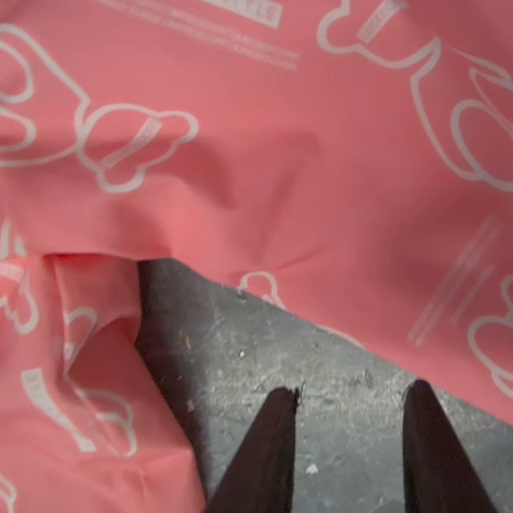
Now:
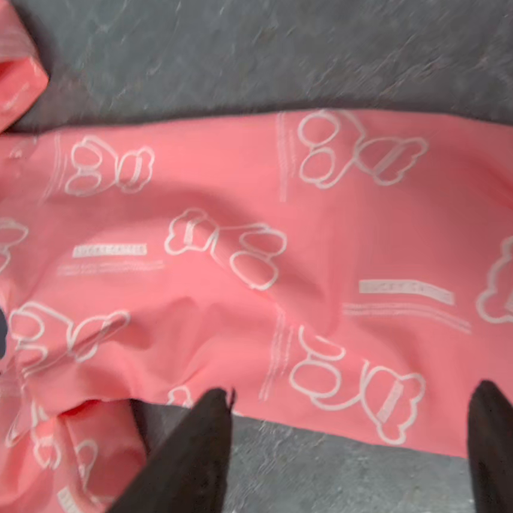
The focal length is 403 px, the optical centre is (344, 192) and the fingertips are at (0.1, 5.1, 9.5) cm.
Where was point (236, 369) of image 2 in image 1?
[372, 282]
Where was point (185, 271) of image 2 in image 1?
[333, 90]
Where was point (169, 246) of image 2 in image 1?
[326, 33]
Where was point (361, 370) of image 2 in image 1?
out of view
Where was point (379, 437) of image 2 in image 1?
out of view
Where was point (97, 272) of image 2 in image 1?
[161, 22]
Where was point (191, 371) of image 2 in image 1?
[292, 256]
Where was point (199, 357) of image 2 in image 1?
[310, 239]
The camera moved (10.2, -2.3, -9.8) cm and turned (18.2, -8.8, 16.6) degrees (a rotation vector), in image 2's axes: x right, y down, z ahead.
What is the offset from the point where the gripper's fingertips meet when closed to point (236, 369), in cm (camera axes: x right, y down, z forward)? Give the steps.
Same point in image 1: (372, 282)
Lens distortion: small
Without the rotation = (372, 282) rotated by (-18.2, 8.8, -16.6) degrees = (493, 411)
Disparity in x = 493 - 236 = 257 px
Pixels from centre = 493 - 344 = 149 px
Depth = (focal length · move right - pixels from centre · move ahead) / disparity = (403 · 10.2 - 149 · (-9.8)) / 257 = (4110.6 - (-1460.2)) / 257 = 5570.8 / 257 = 21.7 cm
Right of the camera ≈ -5.8 cm
Down from the camera ≈ 8.9 cm
Offset = (right, down, depth) - fingertips = (-5.8, 8.9, 21.7) - (0.1, 5.1, 9.5) = (-5.9, 3.8, 12.2) cm
Would the fingertips close on that exact spot? no
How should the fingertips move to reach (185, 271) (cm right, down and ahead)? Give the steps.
Same point in image 1: (333, 90)
Lens distortion: small
Without the rotation = (333, 90) rotated by (-18.2, 8.8, -16.6) degrees = (384, 217)
Disparity in x = 384 - 185 = 199 px
Pixels from centre = 384 - 344 = 40 px
Depth = (focal length · move right - pixels from centre · move ahead) / disparity = (403 · 10.2 - 40 · (-9.8)) / 199 = (4110.6 - (-392)) / 199 = 4502.6 / 199 = 22.6 cm
Right of the camera ≈ -9.0 cm
Down from the camera ≈ 4.2 cm
Offset = (right, down, depth) - fingertips = (-9.0, 4.2, 22.6) - (0.1, 5.1, 9.5) = (-9.1, -0.9, 13.1) cm
Would the fingertips close on that exact spot? no
